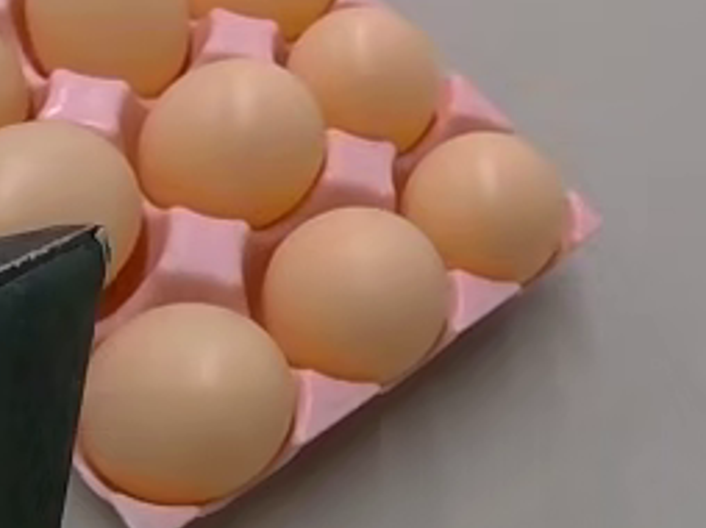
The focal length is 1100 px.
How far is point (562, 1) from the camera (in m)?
0.37
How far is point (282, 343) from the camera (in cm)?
22.7
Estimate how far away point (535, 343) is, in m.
0.27
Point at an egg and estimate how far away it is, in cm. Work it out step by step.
Pixel: (190, 401)
Opposite edges: (175, 505), (200, 304)
Span in the image = √((200 - 175)² + (505 - 304)²) = 203 px
Physical span ≈ 3.8 cm
Depth = focal length × physical span / span in the image = 1100 × 3.8 / 203 = 20.6 cm
